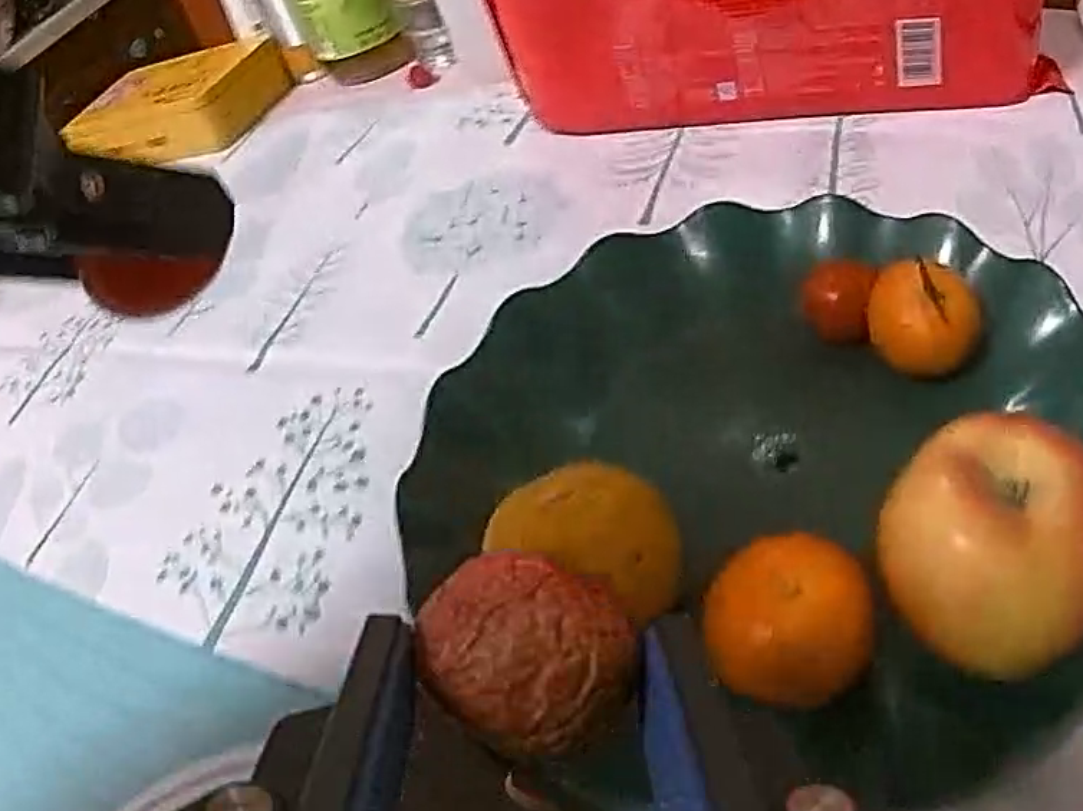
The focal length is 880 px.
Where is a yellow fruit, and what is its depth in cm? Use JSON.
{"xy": [585, 536], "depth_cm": 22.2}
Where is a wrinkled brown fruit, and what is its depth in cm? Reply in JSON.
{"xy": [532, 668], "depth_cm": 11.2}
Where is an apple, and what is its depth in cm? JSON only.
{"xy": [1006, 543], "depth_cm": 17.5}
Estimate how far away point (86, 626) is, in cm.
31.8
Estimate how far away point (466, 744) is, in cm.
21.6
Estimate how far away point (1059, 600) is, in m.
0.170
